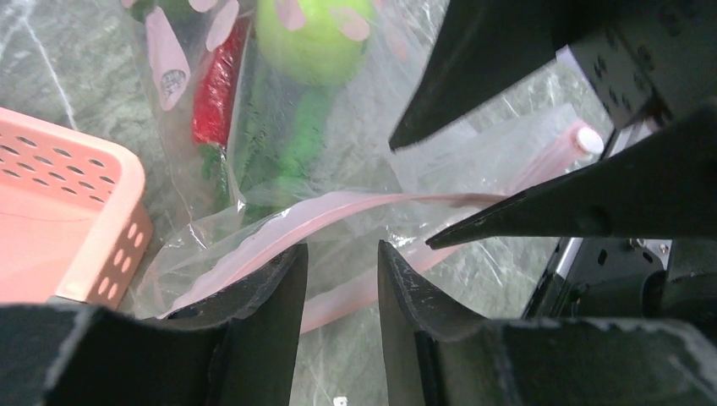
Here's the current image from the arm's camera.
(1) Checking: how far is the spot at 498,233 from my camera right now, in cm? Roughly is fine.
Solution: around 12 cm
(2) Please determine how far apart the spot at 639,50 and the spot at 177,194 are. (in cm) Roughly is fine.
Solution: around 24 cm
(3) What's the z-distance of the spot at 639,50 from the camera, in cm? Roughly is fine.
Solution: around 9 cm
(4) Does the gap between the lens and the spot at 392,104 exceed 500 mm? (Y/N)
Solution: N
